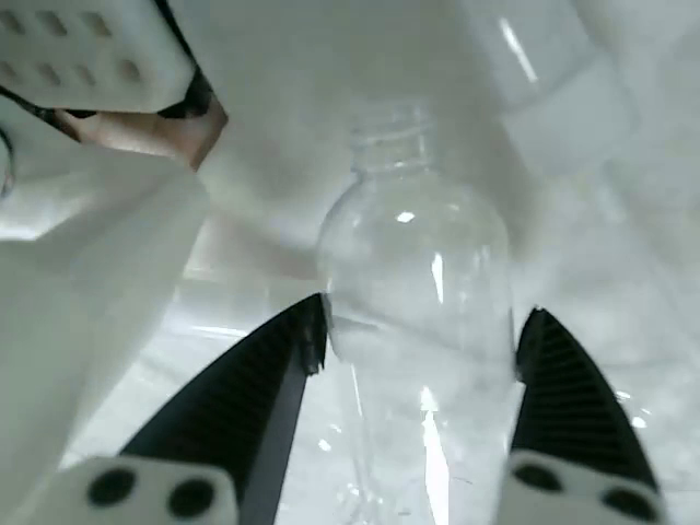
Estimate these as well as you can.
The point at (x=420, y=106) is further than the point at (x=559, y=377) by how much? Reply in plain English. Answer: Around 25 millimetres, I think.
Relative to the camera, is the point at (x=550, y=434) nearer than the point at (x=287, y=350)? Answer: yes
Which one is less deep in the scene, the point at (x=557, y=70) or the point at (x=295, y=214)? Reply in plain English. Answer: It looks like the point at (x=557, y=70) is nearer.
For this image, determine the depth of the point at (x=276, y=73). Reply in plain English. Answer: Roughly 127 millimetres.
